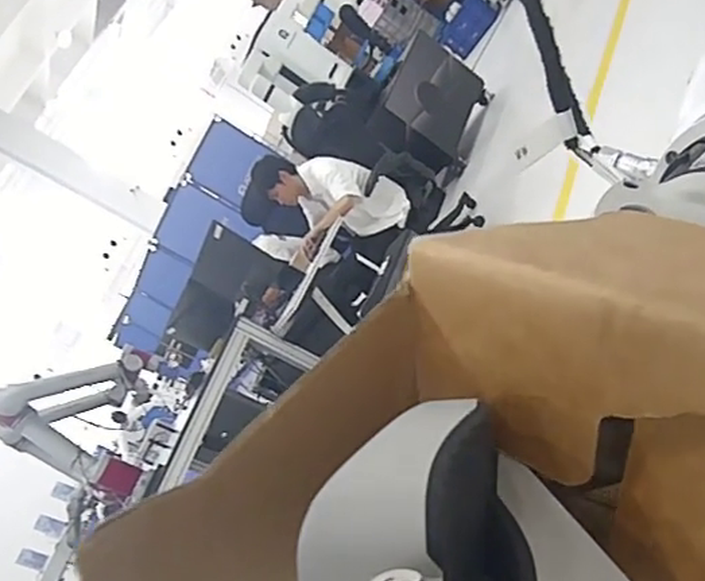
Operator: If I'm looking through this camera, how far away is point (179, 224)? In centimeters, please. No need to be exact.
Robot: Approximately 765 cm.
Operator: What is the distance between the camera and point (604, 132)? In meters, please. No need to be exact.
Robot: It's roughly 2.89 m from the lens.
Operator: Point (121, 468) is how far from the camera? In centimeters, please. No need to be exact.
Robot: I'd say 320 cm.
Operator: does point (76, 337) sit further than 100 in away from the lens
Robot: Yes.
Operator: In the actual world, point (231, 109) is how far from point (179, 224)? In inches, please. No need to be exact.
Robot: They're about 58 in apart.
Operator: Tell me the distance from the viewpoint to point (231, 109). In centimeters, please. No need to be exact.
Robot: About 816 cm from the camera.
